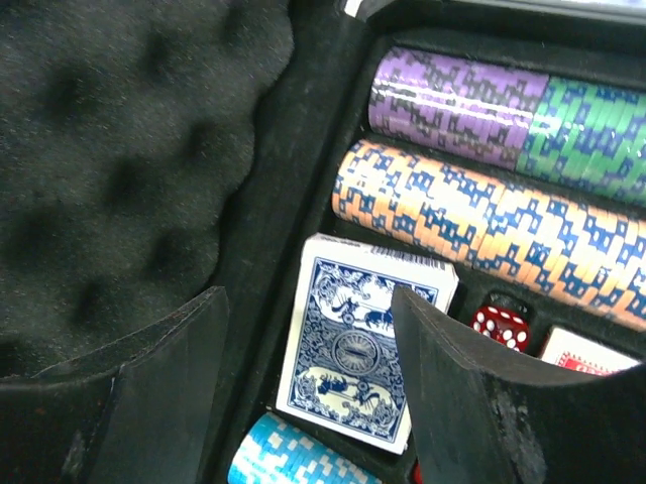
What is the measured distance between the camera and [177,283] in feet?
0.592

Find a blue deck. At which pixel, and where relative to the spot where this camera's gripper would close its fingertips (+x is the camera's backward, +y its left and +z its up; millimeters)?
(353, 337), offset (-34, -19, -23)

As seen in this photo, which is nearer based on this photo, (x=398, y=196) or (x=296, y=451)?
(x=398, y=196)

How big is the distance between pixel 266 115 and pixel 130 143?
0.201 ft

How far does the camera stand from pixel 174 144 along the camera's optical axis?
0.514ft

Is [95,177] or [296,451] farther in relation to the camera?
[296,451]

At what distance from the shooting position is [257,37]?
0.554 ft

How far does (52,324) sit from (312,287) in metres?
0.104

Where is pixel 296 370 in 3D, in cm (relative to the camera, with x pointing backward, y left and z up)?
(-19.3, 1.4, -6.2)

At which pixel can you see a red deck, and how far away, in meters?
[590,353], 0.152 meters

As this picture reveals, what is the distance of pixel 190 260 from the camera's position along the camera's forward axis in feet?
0.598

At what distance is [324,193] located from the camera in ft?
0.613

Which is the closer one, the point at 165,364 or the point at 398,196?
the point at 165,364

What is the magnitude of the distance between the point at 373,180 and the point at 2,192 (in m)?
0.134

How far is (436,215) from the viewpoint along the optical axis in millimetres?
162

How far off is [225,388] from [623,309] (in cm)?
16.9

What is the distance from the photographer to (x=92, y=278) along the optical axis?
0.155 meters

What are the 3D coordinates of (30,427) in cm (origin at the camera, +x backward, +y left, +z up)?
(-5.1, 3.8, -2.4)

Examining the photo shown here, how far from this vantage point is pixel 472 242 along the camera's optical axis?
0.158 m
